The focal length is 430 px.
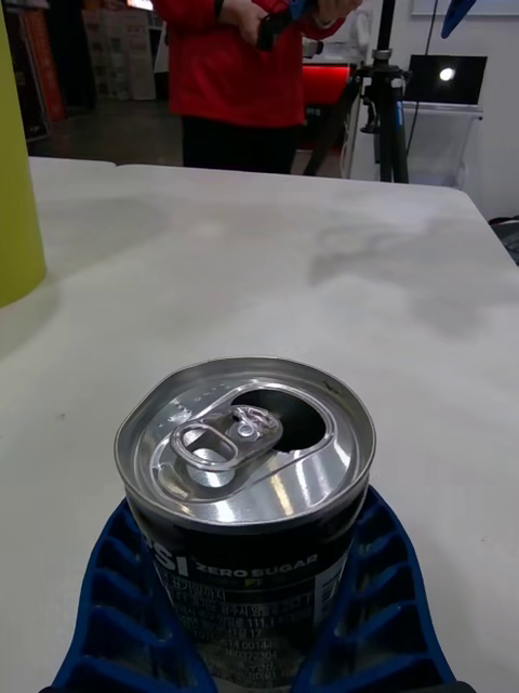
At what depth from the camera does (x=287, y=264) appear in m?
0.42

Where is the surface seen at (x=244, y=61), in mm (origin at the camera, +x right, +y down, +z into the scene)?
(-32, -697, 1022)

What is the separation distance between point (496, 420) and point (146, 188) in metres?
0.58

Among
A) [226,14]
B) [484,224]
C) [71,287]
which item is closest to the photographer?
[71,287]

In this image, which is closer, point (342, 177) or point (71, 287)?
point (71, 287)

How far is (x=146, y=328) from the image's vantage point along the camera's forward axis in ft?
1.04

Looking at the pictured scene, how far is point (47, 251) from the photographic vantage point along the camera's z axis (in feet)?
1.43

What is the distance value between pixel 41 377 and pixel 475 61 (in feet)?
7.77

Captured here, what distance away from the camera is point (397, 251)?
0.46 metres

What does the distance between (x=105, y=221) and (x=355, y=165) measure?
219.2cm

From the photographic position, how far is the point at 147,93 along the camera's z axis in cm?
526.1

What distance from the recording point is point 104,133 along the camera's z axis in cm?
432.8

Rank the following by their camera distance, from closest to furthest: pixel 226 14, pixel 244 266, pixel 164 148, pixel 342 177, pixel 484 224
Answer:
pixel 244 266 < pixel 484 224 < pixel 226 14 < pixel 342 177 < pixel 164 148

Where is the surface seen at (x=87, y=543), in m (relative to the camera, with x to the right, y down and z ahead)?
(-0.072, 0.082, 0.178)

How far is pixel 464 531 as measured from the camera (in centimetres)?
18.5

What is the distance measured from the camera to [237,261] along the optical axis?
42.8 cm

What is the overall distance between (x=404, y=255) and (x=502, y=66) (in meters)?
2.06

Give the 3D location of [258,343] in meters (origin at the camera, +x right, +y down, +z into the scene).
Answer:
(0.001, -0.003, 0.305)

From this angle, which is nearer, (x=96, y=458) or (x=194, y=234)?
(x=96, y=458)

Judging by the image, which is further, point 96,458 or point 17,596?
point 96,458

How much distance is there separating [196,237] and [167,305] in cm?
15.9

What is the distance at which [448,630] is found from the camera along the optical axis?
15.2 centimetres

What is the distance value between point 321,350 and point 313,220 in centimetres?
29.3
